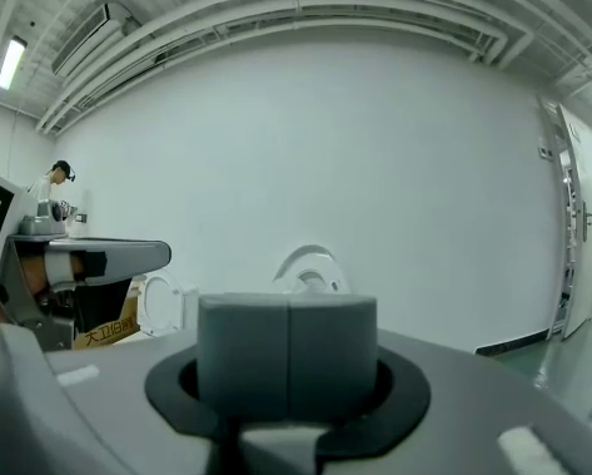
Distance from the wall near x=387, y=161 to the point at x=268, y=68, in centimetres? 100.5 cm
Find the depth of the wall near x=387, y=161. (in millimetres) 906 mm
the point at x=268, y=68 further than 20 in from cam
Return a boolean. True
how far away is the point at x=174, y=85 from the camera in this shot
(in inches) 44.3 in
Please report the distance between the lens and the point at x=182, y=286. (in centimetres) 92.0 cm
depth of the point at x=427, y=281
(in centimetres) 89.1 cm
